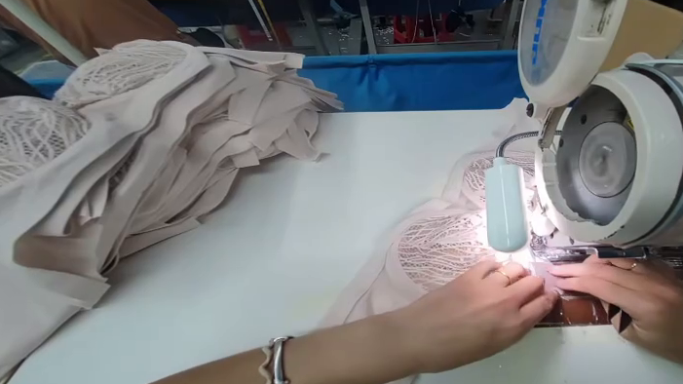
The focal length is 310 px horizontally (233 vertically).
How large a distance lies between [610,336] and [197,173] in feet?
1.532

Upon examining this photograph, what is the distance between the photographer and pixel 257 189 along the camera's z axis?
0.439 m

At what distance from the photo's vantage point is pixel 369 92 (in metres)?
0.733

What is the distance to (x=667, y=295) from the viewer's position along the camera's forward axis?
16.5 centimetres

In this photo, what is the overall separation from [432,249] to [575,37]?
25.0cm

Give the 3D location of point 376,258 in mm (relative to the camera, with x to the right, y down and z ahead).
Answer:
(38, 92, 323)

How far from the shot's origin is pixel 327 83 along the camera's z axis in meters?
0.737

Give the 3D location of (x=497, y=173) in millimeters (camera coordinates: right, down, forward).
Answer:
(114, -18, 205)

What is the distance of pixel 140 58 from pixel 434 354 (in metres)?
0.444

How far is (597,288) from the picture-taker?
0.200 metres

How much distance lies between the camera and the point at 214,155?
402 millimetres

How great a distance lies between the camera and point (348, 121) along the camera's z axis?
19.43 inches

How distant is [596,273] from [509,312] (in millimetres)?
91

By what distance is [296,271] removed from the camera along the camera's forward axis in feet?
1.108

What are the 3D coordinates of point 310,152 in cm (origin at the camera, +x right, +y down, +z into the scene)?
(-3.7, -7.2, 45.3)

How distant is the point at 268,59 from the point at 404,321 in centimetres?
45.9

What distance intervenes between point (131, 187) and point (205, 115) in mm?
123

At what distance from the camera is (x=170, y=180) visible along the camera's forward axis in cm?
37.5
